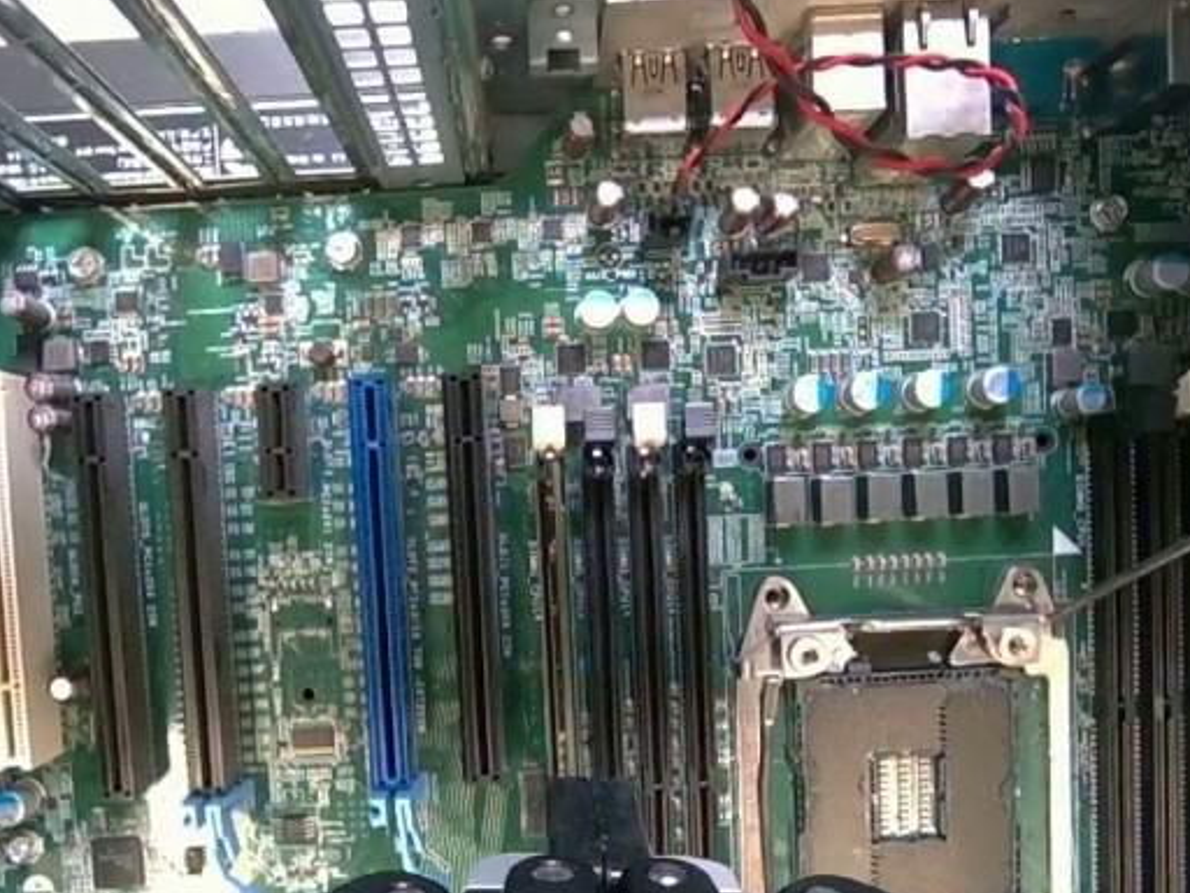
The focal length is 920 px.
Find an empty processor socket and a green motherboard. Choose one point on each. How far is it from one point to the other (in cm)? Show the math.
Empty processor socket: pixel (916, 784), depth ≈ 20.9 cm
Green motherboard: pixel (296, 656), depth ≈ 21.1 cm
Difference across the image ≈ 14.6 cm
Depth difference = 21.1 - 20.9 = 0.2 cm
Distance = √(difference across the image² + depth difference²) = √(14.6² + 0.2²) = 14.6 cm
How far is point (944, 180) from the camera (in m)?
0.202
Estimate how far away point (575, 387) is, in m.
0.204
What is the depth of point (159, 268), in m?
0.206
